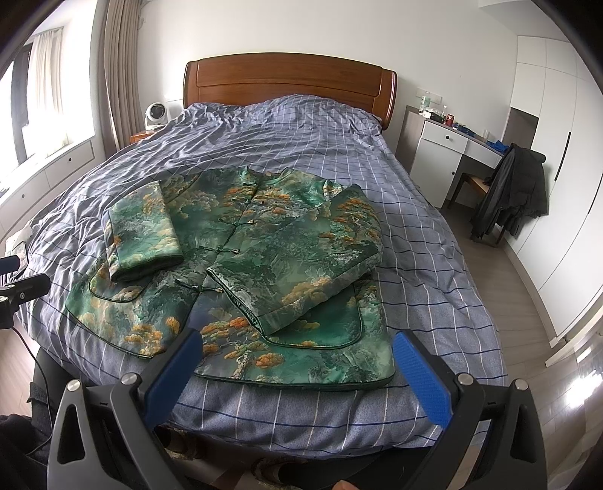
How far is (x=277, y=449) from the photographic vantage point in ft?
0.785

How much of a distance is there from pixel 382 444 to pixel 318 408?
11.3cm

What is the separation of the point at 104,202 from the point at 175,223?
0.366 metres

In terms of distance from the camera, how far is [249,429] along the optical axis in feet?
0.778

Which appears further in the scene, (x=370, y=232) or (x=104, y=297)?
(x=370, y=232)

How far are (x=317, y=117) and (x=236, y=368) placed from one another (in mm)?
1540

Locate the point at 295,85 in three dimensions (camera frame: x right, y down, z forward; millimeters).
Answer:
(-18, -1409, 1473)

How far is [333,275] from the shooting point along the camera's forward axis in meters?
0.341

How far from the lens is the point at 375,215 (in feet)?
1.518

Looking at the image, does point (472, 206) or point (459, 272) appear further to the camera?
point (472, 206)

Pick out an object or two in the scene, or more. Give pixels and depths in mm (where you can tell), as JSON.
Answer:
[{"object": "desk", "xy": [456, 143], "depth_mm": 1298}, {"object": "dark coat", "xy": [516, 192]}]

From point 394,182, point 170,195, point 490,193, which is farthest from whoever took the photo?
point 490,193

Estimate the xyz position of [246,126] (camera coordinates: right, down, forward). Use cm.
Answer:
(-33.7, -87.7, 129.8)

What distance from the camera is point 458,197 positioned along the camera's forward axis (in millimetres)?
1901

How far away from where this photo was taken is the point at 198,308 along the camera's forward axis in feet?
0.986

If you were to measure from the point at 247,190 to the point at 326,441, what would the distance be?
57.5 centimetres

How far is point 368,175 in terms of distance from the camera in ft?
2.620

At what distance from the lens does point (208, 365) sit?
9.71 inches
